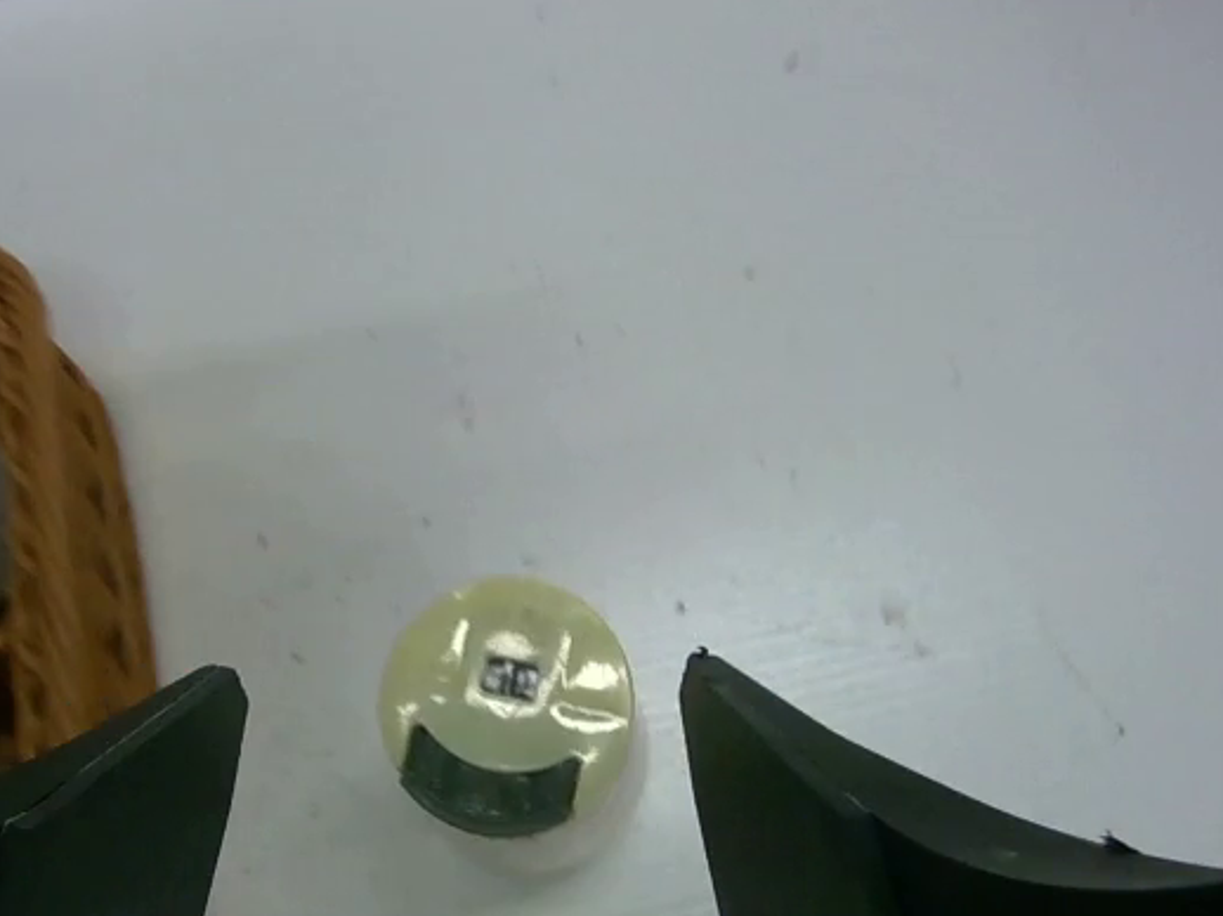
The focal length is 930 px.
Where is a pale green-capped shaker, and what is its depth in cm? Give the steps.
Location: (508, 709)
Edge pixels: (490, 578), (523, 836)
Span in the image = √((523 − 490)² + (836 − 578)²) = 260 px
True span ≈ 4.7 cm
Depth = focal length × true span / span in the image = 930 × 4.7 / 260 = 16.8 cm
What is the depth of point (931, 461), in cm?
28.6
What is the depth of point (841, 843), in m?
0.082
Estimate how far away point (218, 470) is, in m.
0.307
